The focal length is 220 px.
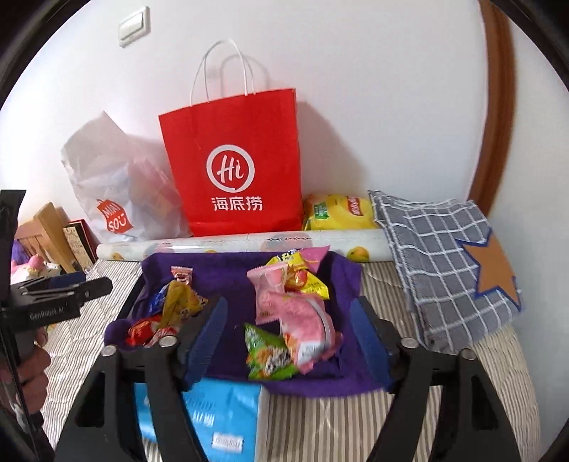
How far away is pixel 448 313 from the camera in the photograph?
0.230 meters

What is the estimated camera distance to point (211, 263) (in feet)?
1.153

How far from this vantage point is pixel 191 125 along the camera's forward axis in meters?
0.283

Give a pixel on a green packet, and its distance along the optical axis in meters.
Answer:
(267, 355), 0.199 meters

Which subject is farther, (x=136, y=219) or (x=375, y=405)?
(x=136, y=219)

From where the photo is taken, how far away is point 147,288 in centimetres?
30.5

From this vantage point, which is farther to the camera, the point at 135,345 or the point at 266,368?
the point at 135,345

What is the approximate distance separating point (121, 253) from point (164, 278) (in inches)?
5.58

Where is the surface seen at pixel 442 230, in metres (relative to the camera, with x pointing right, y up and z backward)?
(0.289, 0.022, -0.339)

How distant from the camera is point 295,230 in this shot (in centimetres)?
39.4

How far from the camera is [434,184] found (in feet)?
1.407

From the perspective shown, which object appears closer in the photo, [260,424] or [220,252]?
[260,424]

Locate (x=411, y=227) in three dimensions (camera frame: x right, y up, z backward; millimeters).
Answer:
(218, 25, -346)

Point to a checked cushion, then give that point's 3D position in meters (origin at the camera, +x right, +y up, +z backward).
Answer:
(444, 263), at (0.257, -0.035, -0.295)

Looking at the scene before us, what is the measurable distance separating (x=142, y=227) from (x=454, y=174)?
71.3 cm

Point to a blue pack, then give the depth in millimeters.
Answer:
(220, 415), 137 millimeters

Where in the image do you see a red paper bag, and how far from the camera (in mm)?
[234, 167], 328 mm

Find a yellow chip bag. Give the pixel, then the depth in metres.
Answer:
(338, 209), 0.412 metres

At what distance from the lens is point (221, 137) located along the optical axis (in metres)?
0.296

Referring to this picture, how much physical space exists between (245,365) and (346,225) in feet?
0.950

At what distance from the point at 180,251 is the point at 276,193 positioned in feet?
0.653

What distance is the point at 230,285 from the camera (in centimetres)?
33.0
